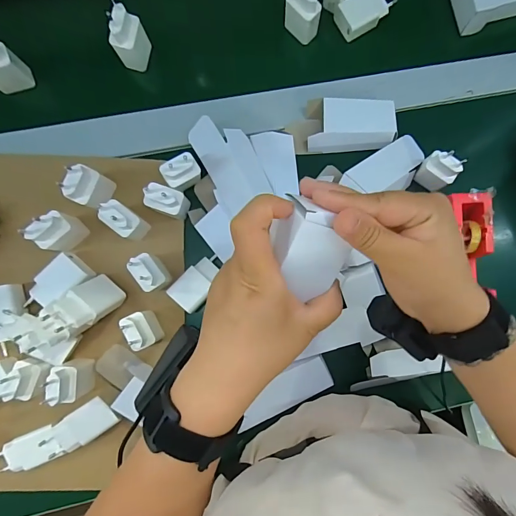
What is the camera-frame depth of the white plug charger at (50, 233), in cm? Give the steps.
Opposite edges: (20, 231), (89, 231)
Physical size across the view ≈ 7.8 cm
Size in the image = 89 - 20 = 69 px
Focal length ≈ 360 px
Depth = focal length × physical size / size in the image = 360 × 7.8 / 69 = 40.7 cm
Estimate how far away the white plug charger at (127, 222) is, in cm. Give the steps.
Opposite edges: (100, 204), (144, 237)
Physical size across the view ≈ 6.2 cm
Size in the image = √((144 - 100)² + (237 - 204)²) = 55 px
Depth = focal length × physical size / size in the image = 360 × 6.2 / 55 = 40.6 cm
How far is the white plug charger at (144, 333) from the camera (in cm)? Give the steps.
Opposite edges: (124, 338), (158, 321)
Physical size across the view ≈ 4.3 cm
Size in the image = √((158 - 124)² + (338 - 321)²) = 38 px
Depth = focal length × physical size / size in the image = 360 × 4.3 / 38 = 40.7 cm
